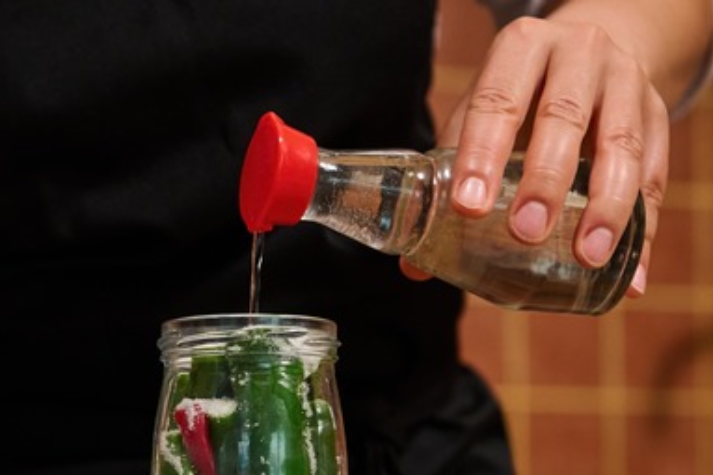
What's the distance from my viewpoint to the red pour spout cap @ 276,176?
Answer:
1.2 m
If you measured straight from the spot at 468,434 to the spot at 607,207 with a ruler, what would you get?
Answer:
0.3 m
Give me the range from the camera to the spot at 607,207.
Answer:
1.2 m
